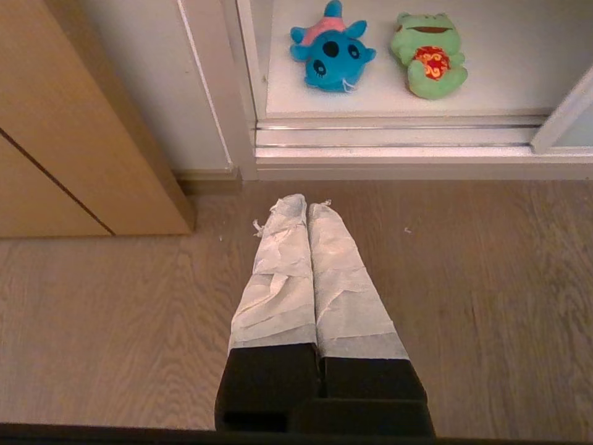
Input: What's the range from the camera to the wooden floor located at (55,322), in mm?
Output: 743 mm
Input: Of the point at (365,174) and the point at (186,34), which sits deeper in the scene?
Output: the point at (365,174)
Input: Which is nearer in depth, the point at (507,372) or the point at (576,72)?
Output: the point at (507,372)
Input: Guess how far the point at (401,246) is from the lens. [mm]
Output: 800 mm
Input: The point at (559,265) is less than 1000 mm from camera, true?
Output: yes
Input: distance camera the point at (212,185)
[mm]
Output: 824 mm
